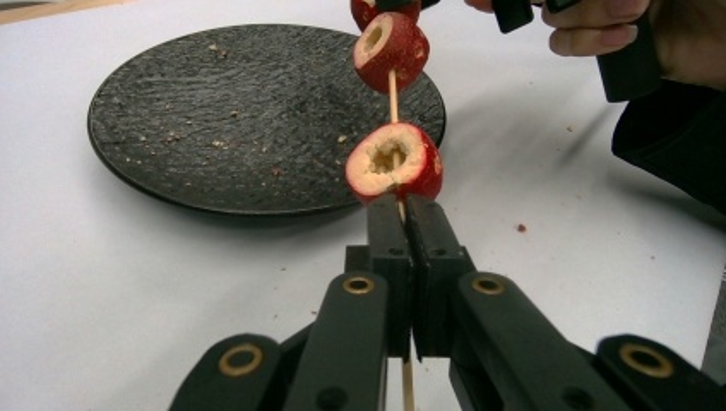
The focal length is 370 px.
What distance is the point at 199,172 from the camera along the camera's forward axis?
189mm

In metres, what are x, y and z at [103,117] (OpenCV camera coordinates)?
(-0.140, -0.048, 0.198)

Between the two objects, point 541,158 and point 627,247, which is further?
point 541,158

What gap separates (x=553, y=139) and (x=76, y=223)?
0.966ft

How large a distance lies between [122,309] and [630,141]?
29.1cm

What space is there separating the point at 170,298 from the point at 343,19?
0.33 m

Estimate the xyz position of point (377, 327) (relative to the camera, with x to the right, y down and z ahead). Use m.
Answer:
(0.002, 0.019, 0.059)

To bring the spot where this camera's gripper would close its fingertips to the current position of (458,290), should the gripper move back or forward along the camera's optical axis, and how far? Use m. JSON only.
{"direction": "back", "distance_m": 0.044}

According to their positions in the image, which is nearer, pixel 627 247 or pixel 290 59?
pixel 627 247

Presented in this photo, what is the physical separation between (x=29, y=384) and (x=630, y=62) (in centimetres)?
30.0

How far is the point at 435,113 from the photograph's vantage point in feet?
0.77

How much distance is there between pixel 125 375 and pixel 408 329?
11.7cm

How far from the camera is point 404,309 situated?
0.257 feet

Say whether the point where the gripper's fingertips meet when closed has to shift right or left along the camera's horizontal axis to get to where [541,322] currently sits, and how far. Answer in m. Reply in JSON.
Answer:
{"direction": "right", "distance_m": 0.019}

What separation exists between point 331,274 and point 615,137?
7.97 inches

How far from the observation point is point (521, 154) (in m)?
0.25

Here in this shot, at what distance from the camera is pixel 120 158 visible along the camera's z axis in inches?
7.04

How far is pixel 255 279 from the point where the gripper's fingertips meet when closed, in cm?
8.3

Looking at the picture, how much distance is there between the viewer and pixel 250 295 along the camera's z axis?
0.16 m

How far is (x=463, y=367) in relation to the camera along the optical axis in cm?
7.2

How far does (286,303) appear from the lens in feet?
0.53

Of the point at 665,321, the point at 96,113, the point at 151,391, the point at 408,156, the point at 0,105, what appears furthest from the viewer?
the point at 0,105

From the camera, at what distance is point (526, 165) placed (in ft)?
0.79

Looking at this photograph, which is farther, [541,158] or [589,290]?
[541,158]

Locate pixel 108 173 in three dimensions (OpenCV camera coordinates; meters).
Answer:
(-0.140, -0.018, 0.202)

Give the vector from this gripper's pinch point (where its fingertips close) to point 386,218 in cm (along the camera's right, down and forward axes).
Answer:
(-0.4, -0.4, -2.2)

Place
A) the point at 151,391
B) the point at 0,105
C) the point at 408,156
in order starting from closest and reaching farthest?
the point at 408,156
the point at 151,391
the point at 0,105
